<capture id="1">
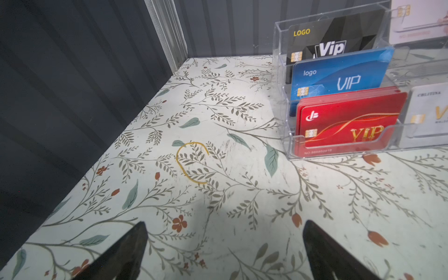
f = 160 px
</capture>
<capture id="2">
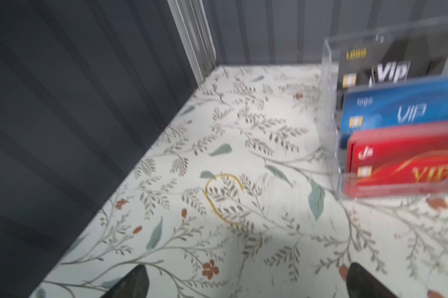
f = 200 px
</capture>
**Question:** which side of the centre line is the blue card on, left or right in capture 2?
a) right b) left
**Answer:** a

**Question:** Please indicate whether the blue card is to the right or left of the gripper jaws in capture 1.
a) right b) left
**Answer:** a

